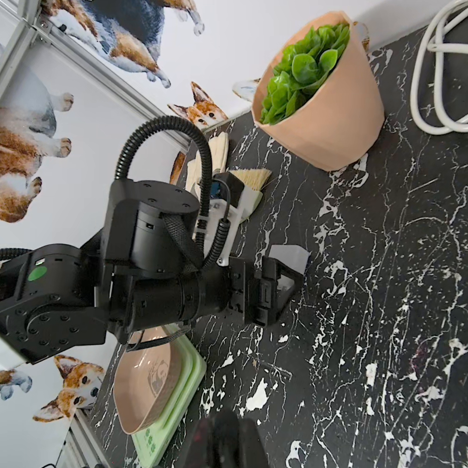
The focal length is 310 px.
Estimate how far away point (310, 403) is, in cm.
33.3
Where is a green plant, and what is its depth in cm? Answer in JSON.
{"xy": [310, 58], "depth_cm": 30.6}
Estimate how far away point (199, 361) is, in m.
0.461
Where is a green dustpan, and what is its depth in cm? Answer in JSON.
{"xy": [150, 440], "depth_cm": 48.2}
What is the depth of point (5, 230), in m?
0.666
